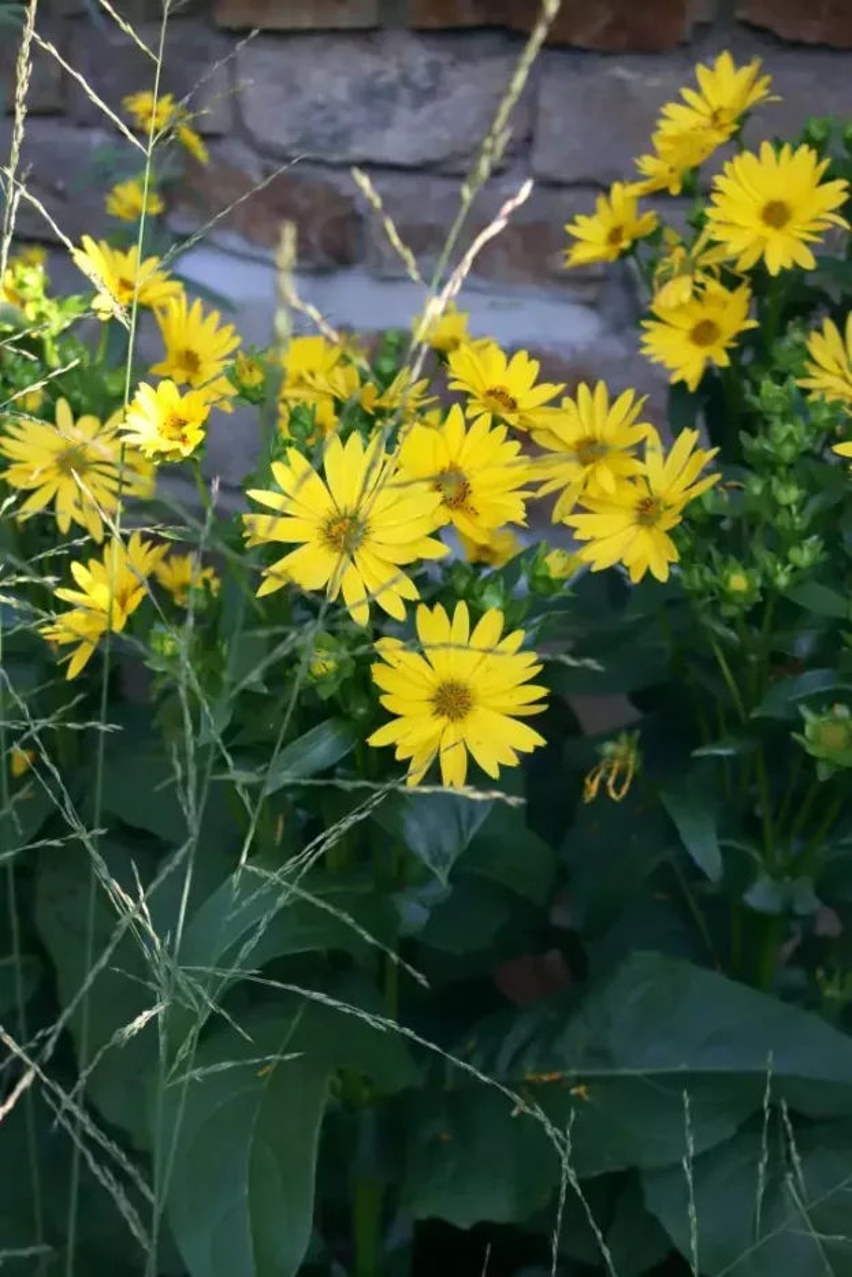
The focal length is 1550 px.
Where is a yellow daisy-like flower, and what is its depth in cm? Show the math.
Position in the image: (348, 527)
Edges: (253, 490), (442, 557)
Size in pixels = √((442 − 253)² + (557 − 490)²) = 201 px
Actual size ≈ 8.1 cm
Depth = focal length × actual size ÷ size in pixels = 1550 × 8.1 ÷ 201 = 62.5 cm
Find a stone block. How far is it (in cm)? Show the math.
Position in the image: (376, 97)
Edges: (240, 95), (527, 97)
Size in pixels = √((527 − 240)² + (97 − 95)²) = 287 px
Actual size ≈ 19.1 cm
Depth = focal length × actual size ÷ size in pixels = 1550 × 19.1 ÷ 287 = 103.2 cm
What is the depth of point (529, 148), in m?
1.01
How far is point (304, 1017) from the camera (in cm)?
73.8
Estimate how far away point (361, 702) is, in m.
0.66
